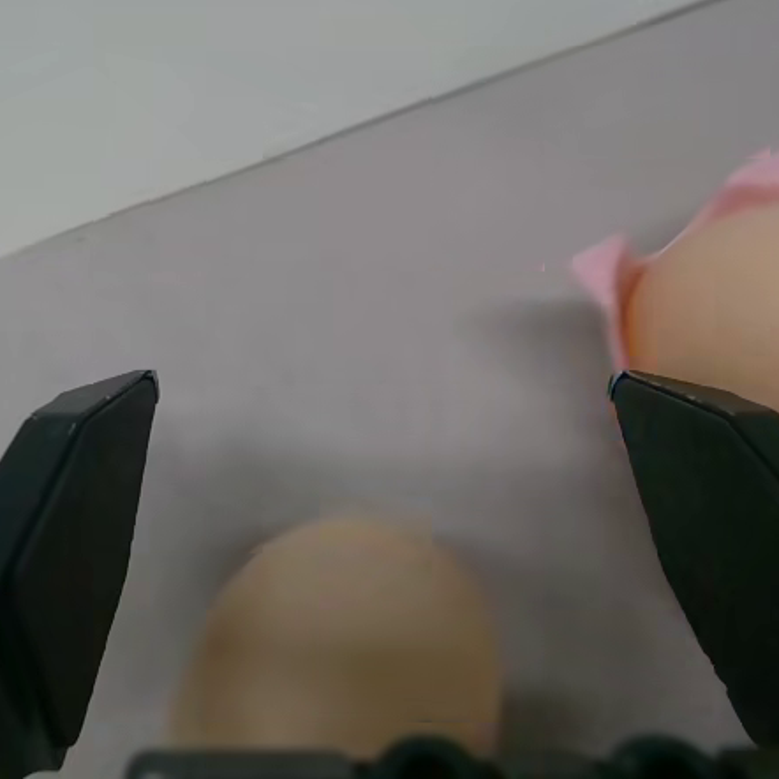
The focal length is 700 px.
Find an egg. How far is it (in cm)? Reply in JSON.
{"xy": [348, 642], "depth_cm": 7.9}
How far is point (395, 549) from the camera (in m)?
0.09
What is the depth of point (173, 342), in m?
0.14
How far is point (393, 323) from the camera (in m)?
0.14
